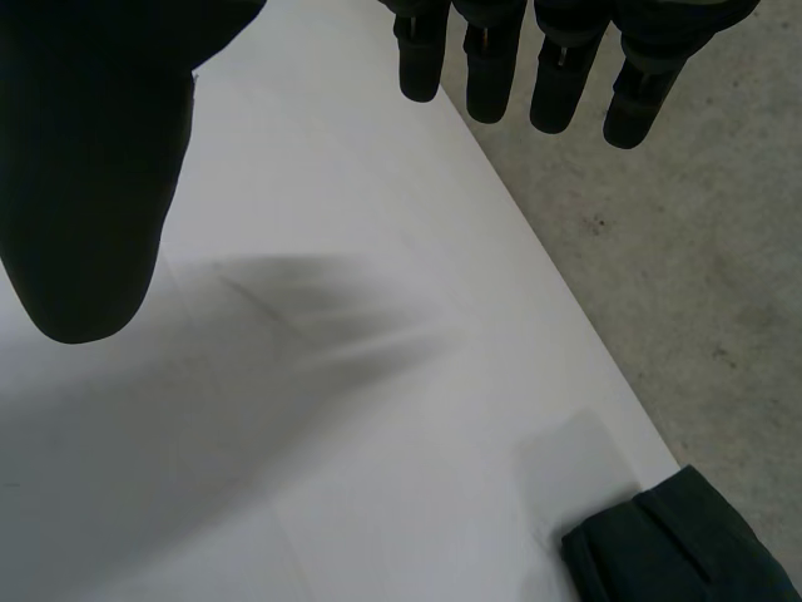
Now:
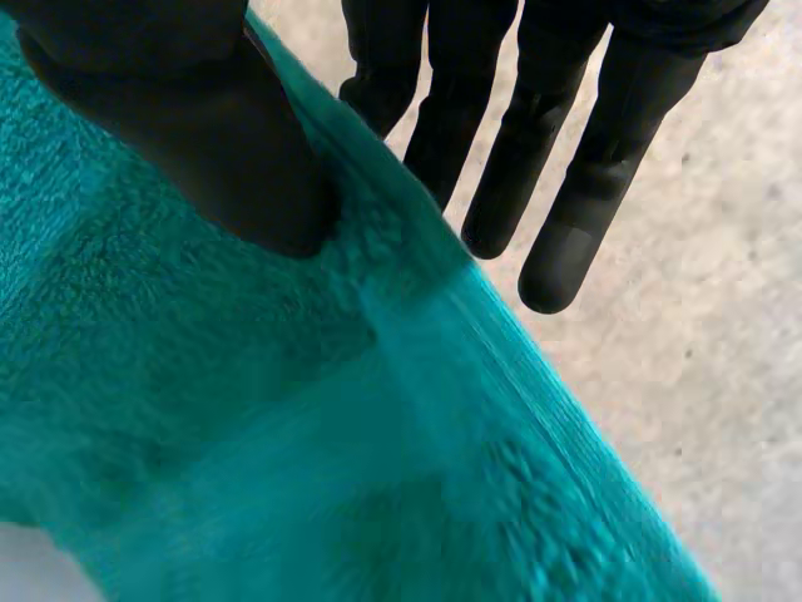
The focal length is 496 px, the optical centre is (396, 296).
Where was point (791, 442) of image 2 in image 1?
out of view
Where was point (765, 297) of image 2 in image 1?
out of view
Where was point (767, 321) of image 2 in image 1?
out of view
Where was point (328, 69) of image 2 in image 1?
out of view
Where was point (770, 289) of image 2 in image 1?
out of view
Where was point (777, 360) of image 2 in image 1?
out of view
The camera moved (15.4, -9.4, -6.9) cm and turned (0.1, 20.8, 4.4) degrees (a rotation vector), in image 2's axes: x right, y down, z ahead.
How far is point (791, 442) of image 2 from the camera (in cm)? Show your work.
In image 1: out of view, so can't triangulate
Depth ≈ 62.1 cm
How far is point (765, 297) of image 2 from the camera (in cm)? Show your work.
In image 1: out of view, so can't triangulate
Depth ≈ 60.9 cm
